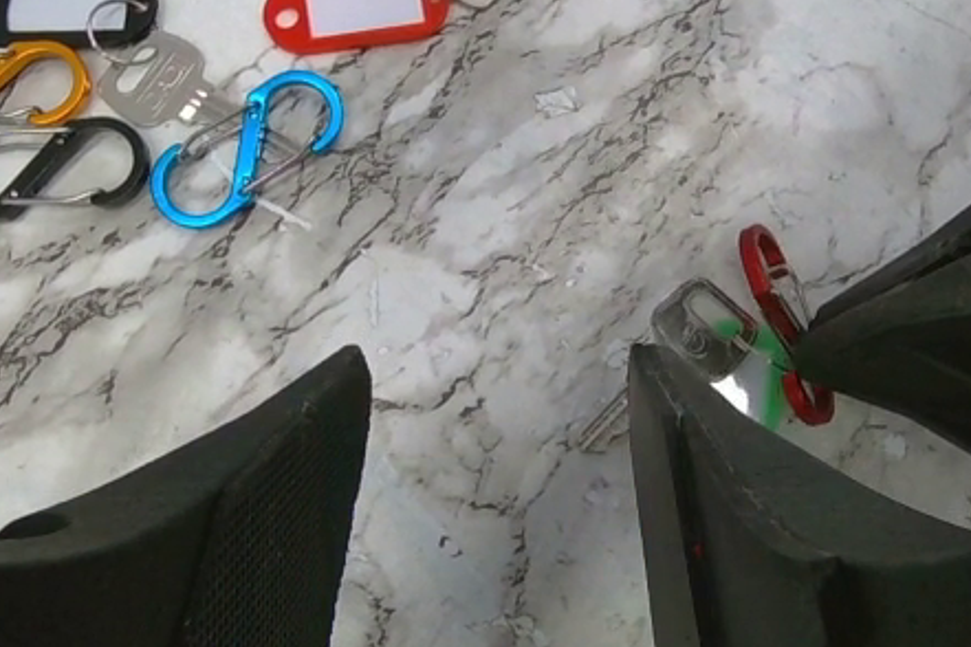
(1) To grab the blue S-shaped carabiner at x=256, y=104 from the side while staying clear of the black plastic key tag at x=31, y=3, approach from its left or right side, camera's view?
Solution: right
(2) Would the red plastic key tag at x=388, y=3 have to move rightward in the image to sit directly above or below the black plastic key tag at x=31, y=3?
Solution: no
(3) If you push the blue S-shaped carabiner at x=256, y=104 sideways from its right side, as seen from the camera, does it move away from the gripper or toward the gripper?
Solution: away from the gripper
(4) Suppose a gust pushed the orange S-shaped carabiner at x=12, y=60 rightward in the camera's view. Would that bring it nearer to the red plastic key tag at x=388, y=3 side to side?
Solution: yes
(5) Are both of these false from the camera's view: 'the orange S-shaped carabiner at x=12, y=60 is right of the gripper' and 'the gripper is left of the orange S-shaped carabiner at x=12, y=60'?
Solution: yes
